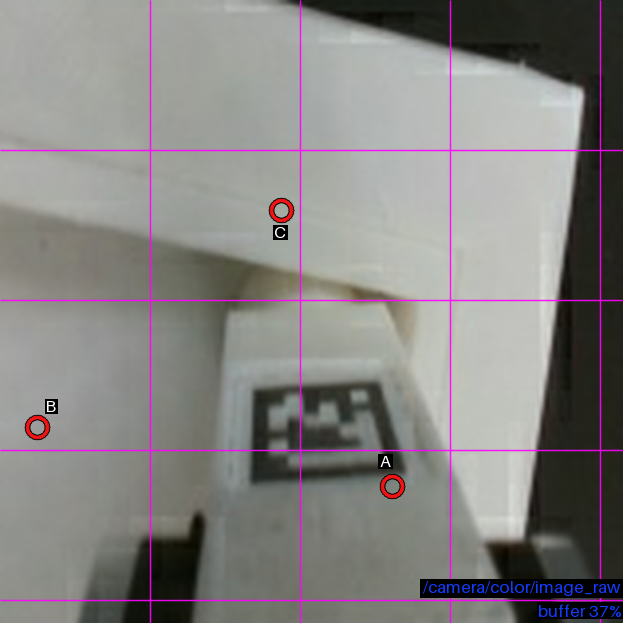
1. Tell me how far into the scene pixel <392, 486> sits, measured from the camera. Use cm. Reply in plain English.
Along the camera's viewing axis, pixel <392, 486> is 7.6 cm out.
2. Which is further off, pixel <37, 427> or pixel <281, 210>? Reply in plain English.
Comparing pixel <37, 427> with pixel <281, 210>, the object at greater depth is pixel <37, 427>.
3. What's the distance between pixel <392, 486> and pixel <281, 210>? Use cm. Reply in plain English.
Between pixel <392, 486> and pixel <281, 210>, the distance is 4.8 cm.
